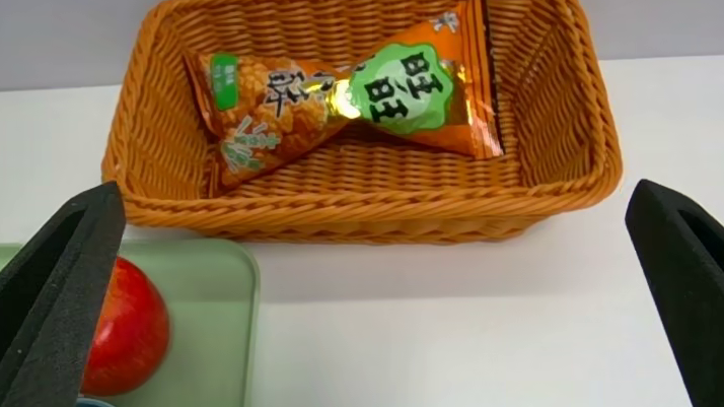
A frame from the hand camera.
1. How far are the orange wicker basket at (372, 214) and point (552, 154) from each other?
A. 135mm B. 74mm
A. 135mm
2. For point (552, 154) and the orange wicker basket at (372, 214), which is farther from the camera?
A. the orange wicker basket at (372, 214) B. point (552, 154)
B. point (552, 154)
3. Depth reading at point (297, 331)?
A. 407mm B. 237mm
A. 407mm
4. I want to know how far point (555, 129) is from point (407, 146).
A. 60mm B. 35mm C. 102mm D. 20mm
C. 102mm
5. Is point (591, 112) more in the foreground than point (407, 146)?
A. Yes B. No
A. Yes
